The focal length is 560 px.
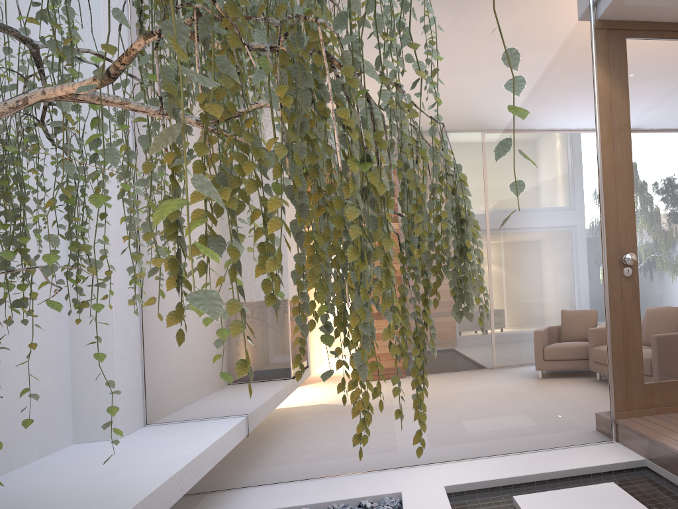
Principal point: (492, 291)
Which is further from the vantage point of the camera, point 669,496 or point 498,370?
point 498,370

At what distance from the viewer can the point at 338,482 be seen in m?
2.98

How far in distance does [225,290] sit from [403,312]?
7.07ft

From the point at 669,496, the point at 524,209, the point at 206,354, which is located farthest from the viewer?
the point at 524,209

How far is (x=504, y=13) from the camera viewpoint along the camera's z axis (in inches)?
131

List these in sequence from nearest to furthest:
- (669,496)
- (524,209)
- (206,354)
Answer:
1. (669,496)
2. (206,354)
3. (524,209)

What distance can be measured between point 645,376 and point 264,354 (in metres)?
2.24

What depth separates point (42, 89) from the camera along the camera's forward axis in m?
0.93

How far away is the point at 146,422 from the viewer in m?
2.90

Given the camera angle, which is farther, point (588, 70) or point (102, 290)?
point (588, 70)

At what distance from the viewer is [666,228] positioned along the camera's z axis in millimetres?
3508

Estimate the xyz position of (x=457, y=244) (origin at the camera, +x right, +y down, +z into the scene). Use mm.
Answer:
(-85, -102, 1202)

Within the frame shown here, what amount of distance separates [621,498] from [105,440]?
240 cm

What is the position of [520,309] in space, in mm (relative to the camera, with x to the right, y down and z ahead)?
(147, 101, 3306)

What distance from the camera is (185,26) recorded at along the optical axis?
1.57ft

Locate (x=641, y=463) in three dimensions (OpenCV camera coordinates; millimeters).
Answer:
(811, 929, 3020)

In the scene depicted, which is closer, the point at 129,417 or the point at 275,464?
the point at 129,417

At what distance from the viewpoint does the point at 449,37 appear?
10.7ft

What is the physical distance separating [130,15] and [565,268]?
108 inches

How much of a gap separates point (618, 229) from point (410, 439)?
1745mm

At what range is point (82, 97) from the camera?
3.16ft

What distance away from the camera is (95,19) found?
104 inches

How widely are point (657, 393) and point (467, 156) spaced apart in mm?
1869
